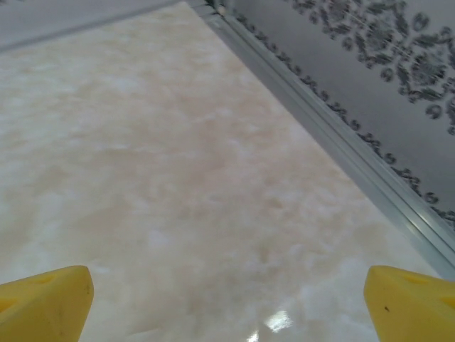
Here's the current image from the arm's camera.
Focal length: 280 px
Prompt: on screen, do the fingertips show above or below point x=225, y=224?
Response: below

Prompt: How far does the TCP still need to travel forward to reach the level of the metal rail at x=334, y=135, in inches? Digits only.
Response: 8.9

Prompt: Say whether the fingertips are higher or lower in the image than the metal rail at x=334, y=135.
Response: lower

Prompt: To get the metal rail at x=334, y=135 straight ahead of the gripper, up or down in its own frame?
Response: down

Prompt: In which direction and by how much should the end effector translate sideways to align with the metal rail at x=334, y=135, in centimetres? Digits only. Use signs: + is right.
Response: 11.8

